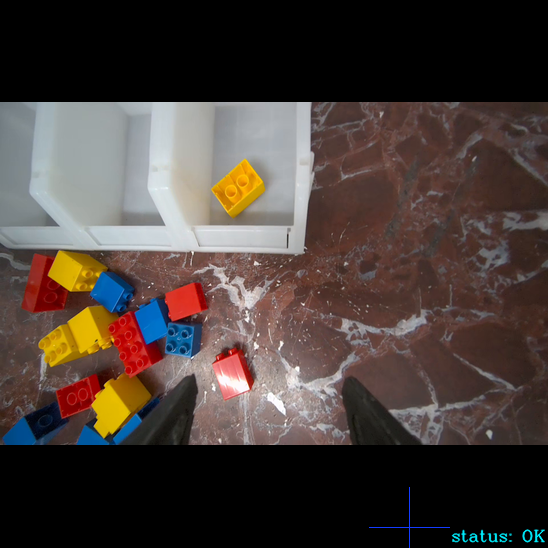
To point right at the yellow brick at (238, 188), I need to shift 29 millimetres to the left and 71 millimetres up.
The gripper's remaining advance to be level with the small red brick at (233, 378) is 75 millimetres.
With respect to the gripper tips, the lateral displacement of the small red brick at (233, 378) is 35 millimetres to the left.
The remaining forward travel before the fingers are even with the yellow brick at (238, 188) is 166 millimetres.
